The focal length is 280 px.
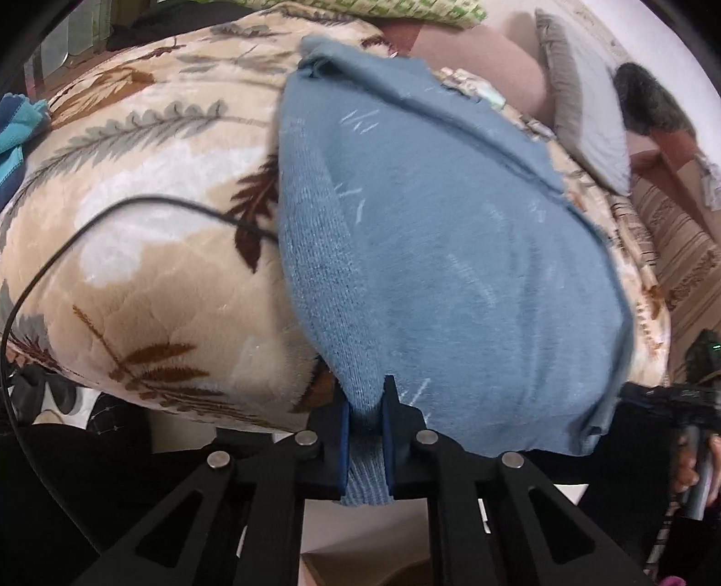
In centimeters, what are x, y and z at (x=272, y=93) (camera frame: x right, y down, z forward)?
(-7.7, -17.9, 19.6)

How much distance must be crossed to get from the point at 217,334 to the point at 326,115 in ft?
0.591

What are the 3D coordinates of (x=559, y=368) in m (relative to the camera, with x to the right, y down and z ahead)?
(0.157, 0.056, 0.175)

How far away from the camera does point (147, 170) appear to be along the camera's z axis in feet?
0.409

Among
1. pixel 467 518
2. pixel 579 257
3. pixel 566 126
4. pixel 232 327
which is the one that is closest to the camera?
pixel 467 518

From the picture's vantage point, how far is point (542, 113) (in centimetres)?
54.4

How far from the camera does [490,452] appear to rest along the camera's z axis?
17.3cm

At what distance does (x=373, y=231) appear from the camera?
15.6 centimetres

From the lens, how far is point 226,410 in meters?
0.155

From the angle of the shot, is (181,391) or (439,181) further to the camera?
(439,181)

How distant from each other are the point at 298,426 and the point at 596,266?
15.74 inches

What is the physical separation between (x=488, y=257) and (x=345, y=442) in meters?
0.161

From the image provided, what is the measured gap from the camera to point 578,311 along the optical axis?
0.211 m

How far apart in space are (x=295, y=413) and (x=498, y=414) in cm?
12.9

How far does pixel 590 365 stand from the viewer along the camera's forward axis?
7.54 inches

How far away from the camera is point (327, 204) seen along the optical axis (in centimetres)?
12.9

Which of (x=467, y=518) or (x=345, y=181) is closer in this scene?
(x=467, y=518)

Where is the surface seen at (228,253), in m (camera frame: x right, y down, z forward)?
(-0.065, -0.020, 0.128)

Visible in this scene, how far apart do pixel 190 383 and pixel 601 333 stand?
36.4cm

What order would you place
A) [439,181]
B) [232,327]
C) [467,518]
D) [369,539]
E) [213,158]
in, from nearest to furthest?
[467,518]
[232,327]
[213,158]
[439,181]
[369,539]

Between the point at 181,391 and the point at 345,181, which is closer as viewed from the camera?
the point at 181,391

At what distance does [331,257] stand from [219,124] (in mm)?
144

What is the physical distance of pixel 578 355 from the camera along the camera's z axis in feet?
0.617
